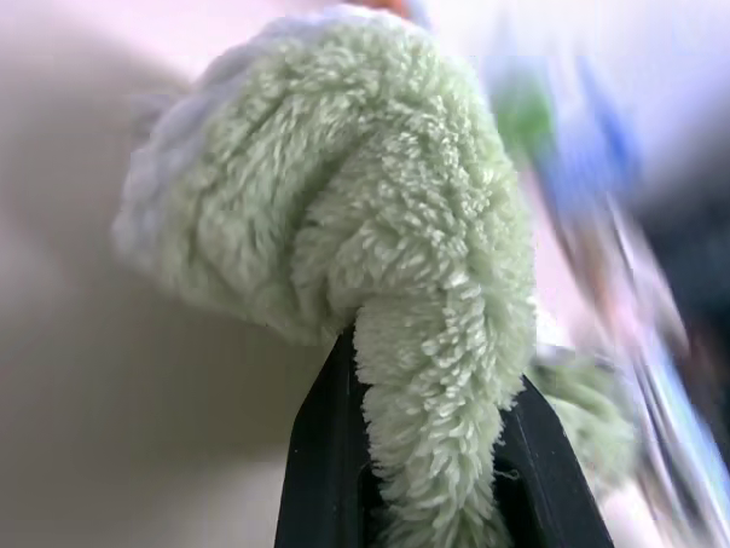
How far does the spot at pixel x=390, y=202 lie from the point of view of this shot?
A: 111 mm
B: 64 mm
Answer: B
Depth reading at the spot at pixel x=278, y=203?
A: 239 mm
B: 71 mm
C: 130 mm
Answer: B
Order the spot at pixel x=330, y=258 and the spot at pixel x=36, y=255 by distance to the camera: which is closest?
A: the spot at pixel x=330, y=258
B: the spot at pixel x=36, y=255
Answer: A
Depth estimate for the spot at pixel x=677, y=462, please.
A: 1655 mm
B: 794 mm
C: 3450 mm
D: 381 mm
Answer: D
Find the distance between the spot at pixel x=294, y=240 and the camera.
A: 74 mm
B: 318 mm
C: 35 mm
D: 153 mm
Answer: A
The spot at pixel x=689, y=500 — depth?
A: 1152 mm
B: 374 mm
C: 657 mm
Answer: B
